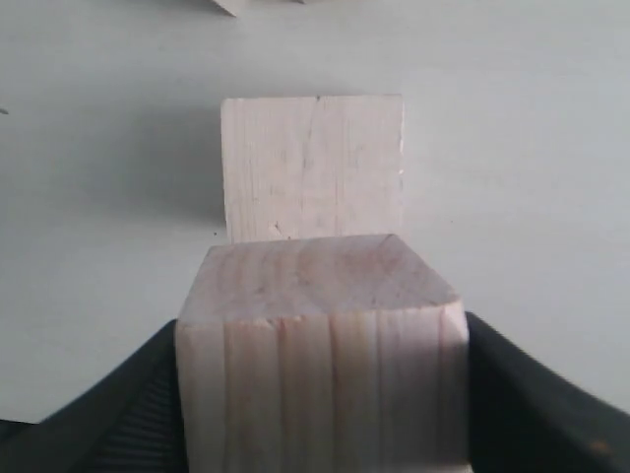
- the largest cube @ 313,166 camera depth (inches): 8.3
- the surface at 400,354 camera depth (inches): 3.8
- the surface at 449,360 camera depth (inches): 3.8
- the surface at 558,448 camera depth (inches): 2.7
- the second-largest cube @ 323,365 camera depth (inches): 3.8
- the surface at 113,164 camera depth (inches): 12.0
